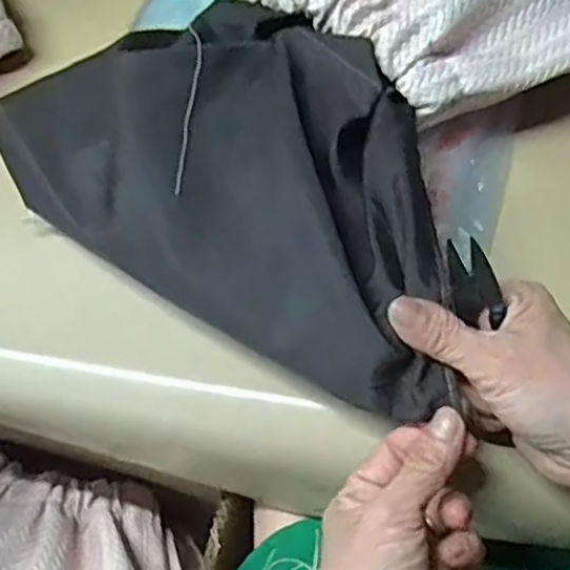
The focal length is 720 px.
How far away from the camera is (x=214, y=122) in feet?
1.33

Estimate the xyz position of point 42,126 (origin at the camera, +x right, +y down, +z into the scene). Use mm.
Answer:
(-139, -92, 435)

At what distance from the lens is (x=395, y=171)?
371mm

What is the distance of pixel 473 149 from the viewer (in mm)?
452

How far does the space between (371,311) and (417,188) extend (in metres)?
0.08

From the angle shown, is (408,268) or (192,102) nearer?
(408,268)

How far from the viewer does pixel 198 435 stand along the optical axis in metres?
0.43

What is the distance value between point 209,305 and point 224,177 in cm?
7.3

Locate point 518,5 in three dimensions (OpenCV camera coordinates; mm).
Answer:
(147, -176, 439)

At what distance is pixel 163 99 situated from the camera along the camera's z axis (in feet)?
1.36

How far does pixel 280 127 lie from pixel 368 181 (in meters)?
0.06

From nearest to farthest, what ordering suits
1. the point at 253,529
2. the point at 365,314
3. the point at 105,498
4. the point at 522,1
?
1. the point at 365,314
2. the point at 522,1
3. the point at 253,529
4. the point at 105,498

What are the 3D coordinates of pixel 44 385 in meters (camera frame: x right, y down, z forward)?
(-0.136, 0.057, 0.436)

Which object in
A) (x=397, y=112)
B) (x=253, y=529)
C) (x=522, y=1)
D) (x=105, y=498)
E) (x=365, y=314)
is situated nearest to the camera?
(x=365, y=314)

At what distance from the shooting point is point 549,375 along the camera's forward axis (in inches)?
11.62

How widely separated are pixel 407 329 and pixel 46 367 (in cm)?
22.0

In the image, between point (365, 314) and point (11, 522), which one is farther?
point (11, 522)

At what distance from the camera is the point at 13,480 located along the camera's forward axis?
69.2 cm

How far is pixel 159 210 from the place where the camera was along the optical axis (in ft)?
1.26

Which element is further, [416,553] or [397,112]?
[397,112]

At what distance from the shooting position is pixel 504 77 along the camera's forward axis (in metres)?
0.42

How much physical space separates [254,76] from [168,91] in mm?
50

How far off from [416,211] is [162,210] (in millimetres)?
131
